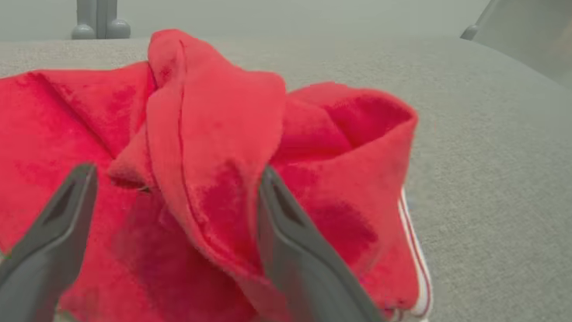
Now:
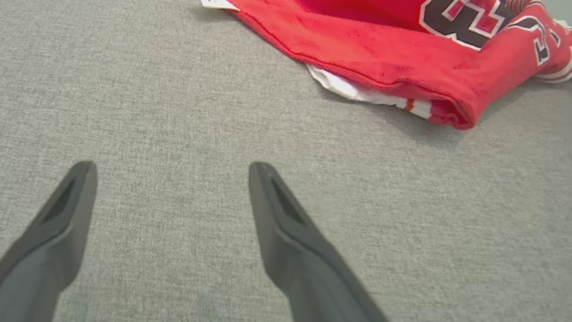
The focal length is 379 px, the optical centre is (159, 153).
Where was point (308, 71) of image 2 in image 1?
hidden
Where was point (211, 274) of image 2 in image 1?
out of view
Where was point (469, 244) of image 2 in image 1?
out of view
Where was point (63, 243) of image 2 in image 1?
on the gripper
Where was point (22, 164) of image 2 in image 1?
out of view
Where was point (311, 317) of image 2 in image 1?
on the gripper
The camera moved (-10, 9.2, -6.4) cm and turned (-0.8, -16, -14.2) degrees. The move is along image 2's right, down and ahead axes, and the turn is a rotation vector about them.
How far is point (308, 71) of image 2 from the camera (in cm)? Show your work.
In image 1: hidden, so can't triangulate
Estimated depth ~ 24.2 cm
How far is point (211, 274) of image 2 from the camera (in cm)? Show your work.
In image 1: out of view, so can't triangulate
Estimated depth ~ 15.1 cm
